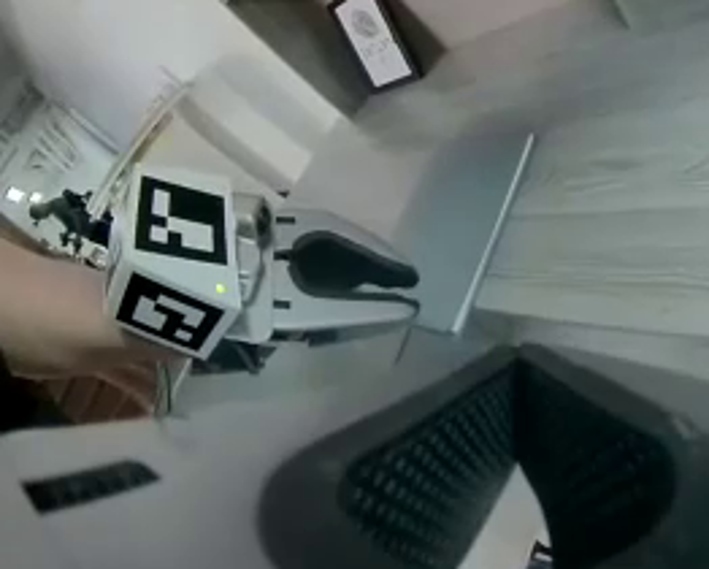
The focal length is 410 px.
**How far from the camera would you say the spot at pixel [648, 58] is?
[A] 16.4 centimeters
[B] 27.5 centimeters
[C] 9.8 centimeters
[D] 46.0 centimeters**
[B] 27.5 centimeters

**How far from the camera would you say the notebook seen at [445, 215] is?
[A] 12.2 centimeters
[B] 41.6 centimeters
[C] 22.6 centimeters
[D] 6.6 centimeters**
[B] 41.6 centimeters

**How far from the camera would you say the spot at pixel [491, 9] is?
[A] 51.3 centimeters
[B] 109.6 centimeters**
[A] 51.3 centimeters

**How far from the camera would you say the spot at pixel [282, 109] is?
[A] 73.3 centimeters
[B] 42.3 centimeters
[C] 127.2 centimeters
[D] 24.4 centimeters**
[C] 127.2 centimeters

**How far from the camera would you say the spot at pixel [485, 104] is?
[A] 5.5 centimeters
[B] 22.8 centimeters
[C] 46.5 centimeters
[D] 11.2 centimeters**
[C] 46.5 centimeters

**How far from the camera would you say the spot at pixel [412, 182] is?
[A] 107.6 centimeters
[B] 24.7 centimeters
[C] 51.5 centimeters
[D] 11.8 centimeters**
[C] 51.5 centimeters

**Say the depth of the spot at pixel [380, 264].
[A] 216.3 centimeters
[B] 60.3 centimeters
[C] 31.8 centimeters
[D] 114.2 centimeters**
[C] 31.8 centimeters

